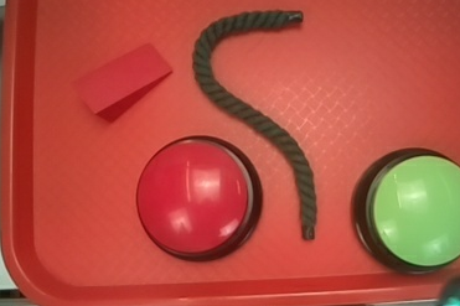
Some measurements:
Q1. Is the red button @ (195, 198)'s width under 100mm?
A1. Yep

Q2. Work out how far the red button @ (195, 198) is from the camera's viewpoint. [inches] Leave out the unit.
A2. 10

